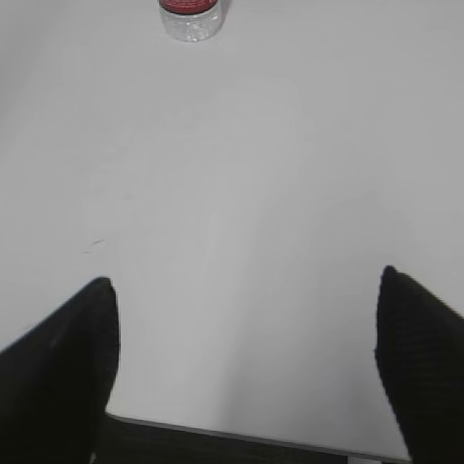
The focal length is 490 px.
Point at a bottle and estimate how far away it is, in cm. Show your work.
Location: (190, 5)
Edge pixels: (160, 11), (220, 11)
Span in pixels = 220 - 160 = 60 px
Real span ~ 6.2 cm
Distance from the camera = focal length * real span / span in pixels = 490 * 6.2 / 60 = 50.6 cm
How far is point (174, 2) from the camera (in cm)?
48.7
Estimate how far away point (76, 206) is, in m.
0.405
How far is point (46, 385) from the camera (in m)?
0.082
